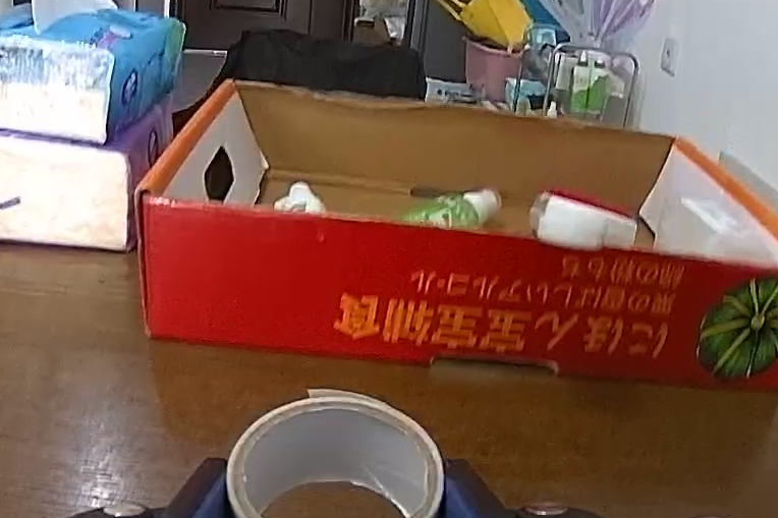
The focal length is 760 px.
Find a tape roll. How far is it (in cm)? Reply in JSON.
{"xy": [328, 436], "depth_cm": 15.7}
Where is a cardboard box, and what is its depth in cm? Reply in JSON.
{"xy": [355, 279], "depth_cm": 32.0}
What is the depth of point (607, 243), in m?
0.306
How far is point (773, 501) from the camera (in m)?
0.271
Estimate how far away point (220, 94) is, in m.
0.467
